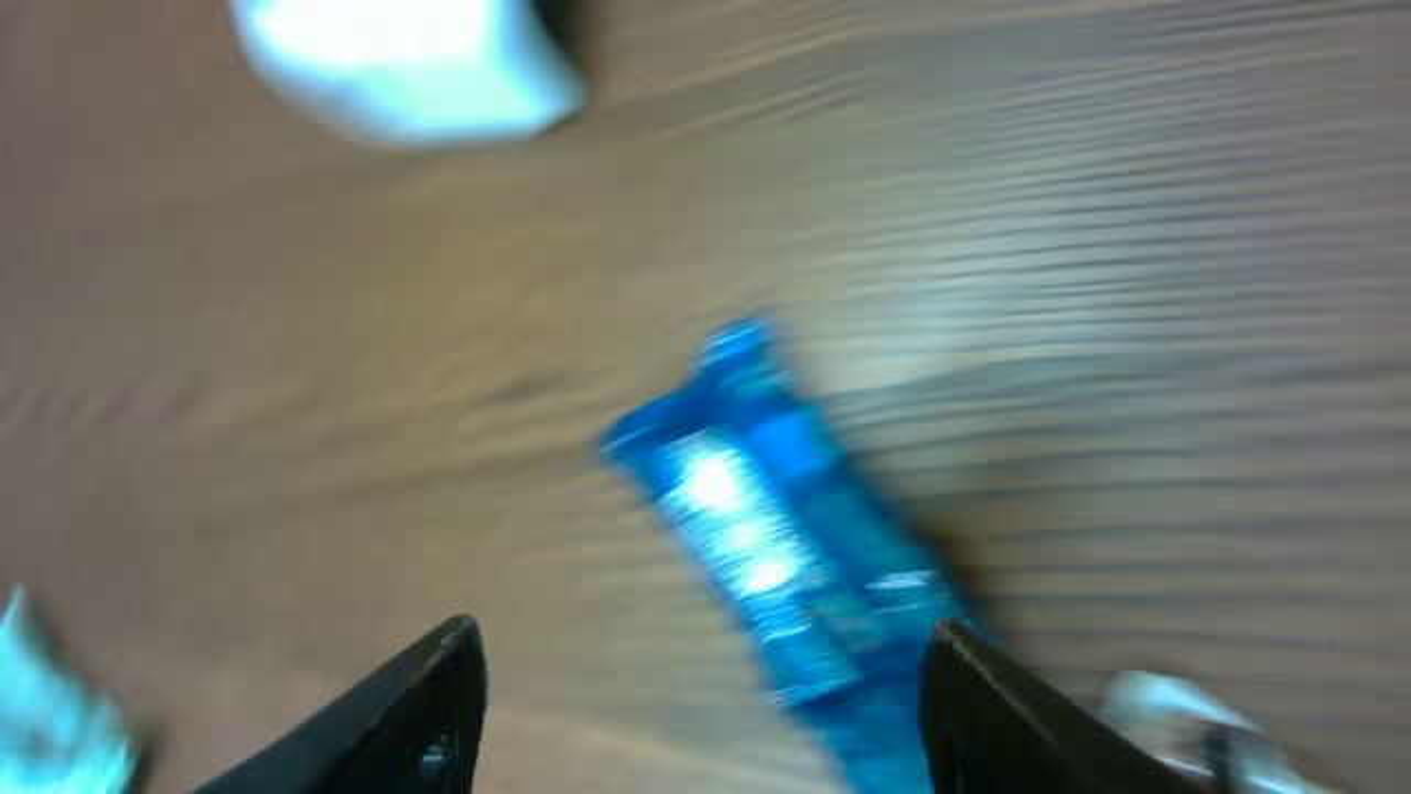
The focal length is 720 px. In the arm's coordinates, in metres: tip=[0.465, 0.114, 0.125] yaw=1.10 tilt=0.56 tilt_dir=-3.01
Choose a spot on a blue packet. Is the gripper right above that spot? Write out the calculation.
Blue packet: at (834, 587)
Where the gripper would land: (834, 526)
Offset right in the image ≈ 0.001 m
Offset up in the image ≈ -0.017 m
Image right, in the arm's axes = (cos(yaw), sin(yaw)) = (cos(1.10), sin(1.10)) = (0.454, 0.891)
Image up, in the arm's axes = (-sin(yaw), cos(yaw)) = (-0.891, 0.454)
Move = offset right · image right + offset up · image up = 0.001 · (0.454, 0.891) + (-0.017) · (-0.891, 0.454) = (0.016, -0.007) m
Goal = tip + move = (0.465, 0.114) + (0.016, -0.007) = (0.481, 0.107) m
Length of the move = √(0.016² + (-0.007)²) = 0.017 m
Lined up (within 0.02 m)? 0.017 < 0.02, so yes
